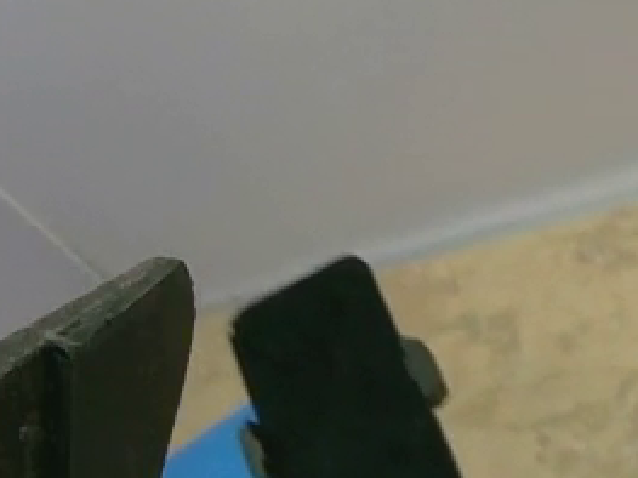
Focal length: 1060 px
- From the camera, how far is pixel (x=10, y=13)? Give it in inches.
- Looks like 33.8 inches.
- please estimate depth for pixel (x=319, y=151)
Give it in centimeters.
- I'd say 86.6 centimeters.
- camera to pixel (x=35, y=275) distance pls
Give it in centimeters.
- It's 104.0 centimeters away.
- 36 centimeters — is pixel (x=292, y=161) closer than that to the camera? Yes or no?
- No.
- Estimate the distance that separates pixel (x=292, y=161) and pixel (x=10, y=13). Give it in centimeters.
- Best guess: 24.3 centimeters.
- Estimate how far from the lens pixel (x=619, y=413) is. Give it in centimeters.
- The depth is 63.6 centimeters.
